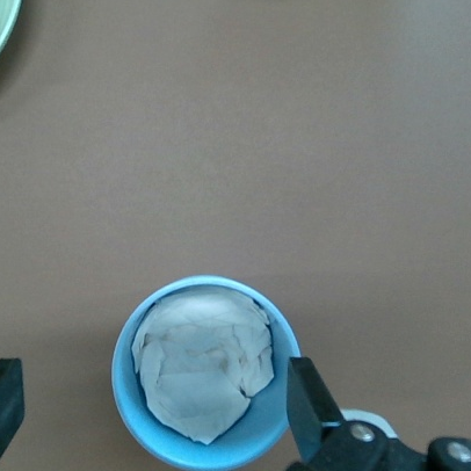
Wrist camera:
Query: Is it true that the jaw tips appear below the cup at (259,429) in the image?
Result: No
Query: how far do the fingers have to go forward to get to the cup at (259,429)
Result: ~1.2 inches
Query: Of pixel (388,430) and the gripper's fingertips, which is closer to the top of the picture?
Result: The gripper's fingertips
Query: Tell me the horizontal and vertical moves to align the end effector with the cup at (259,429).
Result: Right 1.7 inches, down 1.7 inches
